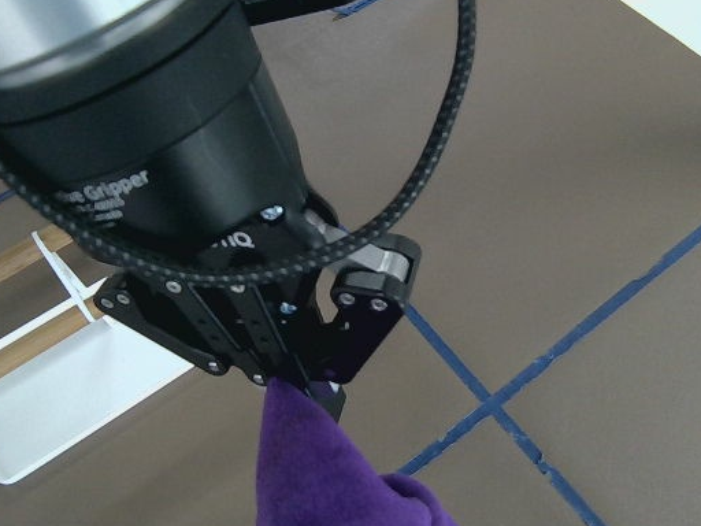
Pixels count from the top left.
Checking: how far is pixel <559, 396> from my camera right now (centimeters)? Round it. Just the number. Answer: 47
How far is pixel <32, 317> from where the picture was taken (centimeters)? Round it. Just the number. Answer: 51
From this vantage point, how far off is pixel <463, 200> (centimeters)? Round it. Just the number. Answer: 56
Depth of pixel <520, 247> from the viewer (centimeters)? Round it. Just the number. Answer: 53
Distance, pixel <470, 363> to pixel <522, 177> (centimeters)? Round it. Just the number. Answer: 18
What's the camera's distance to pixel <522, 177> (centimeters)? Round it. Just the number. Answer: 57
